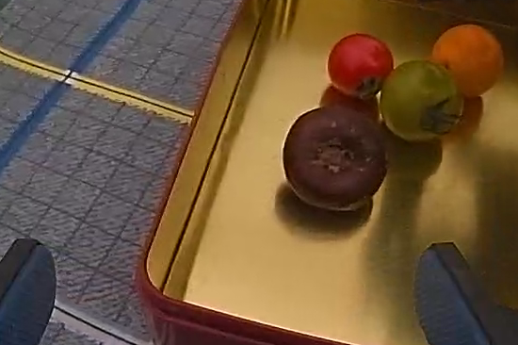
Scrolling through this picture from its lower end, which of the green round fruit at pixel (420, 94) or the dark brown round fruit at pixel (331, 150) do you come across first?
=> the dark brown round fruit
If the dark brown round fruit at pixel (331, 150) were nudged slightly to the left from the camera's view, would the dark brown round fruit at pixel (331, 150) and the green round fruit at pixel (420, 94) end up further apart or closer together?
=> further apart
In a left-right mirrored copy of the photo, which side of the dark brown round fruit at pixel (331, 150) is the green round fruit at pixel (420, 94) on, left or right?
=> left
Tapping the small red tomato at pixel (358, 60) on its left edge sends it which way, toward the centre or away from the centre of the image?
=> away from the centre
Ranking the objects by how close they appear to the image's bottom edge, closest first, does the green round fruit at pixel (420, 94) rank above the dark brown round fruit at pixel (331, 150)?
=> no
